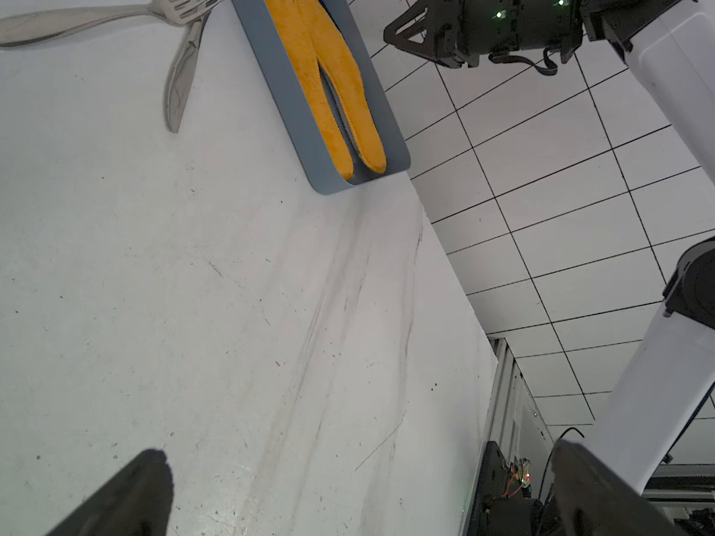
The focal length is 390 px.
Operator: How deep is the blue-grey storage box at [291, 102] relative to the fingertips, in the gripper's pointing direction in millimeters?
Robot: In the gripper's forward direction, the gap from the tips to the blue-grey storage box measures 351 millimetres.
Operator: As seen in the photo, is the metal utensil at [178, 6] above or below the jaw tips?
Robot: The metal utensil at [178, 6] appears above the jaw tips in the photo.
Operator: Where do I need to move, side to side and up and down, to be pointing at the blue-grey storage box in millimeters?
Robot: In its own frame, the gripper should go toward the blue-grey storage box by 59 millimetres left and 24 millimetres up.
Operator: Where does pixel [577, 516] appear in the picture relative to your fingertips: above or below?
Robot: Pixel [577, 516] appears below the fingertips in the picture.
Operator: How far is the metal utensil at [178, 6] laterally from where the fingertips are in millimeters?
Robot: Lining my fingers up with the metal utensil at [178, 6] takes a sideways move of 150 millimetres left.
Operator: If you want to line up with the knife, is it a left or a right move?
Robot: Relative to the end effector, the knife falls on the left.
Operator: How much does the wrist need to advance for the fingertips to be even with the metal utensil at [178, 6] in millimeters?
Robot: Measured along the approach axis, the fingertips are short of the metal utensil at [178, 6] by 330 millimetres.
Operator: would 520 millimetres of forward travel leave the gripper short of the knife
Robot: Nope.
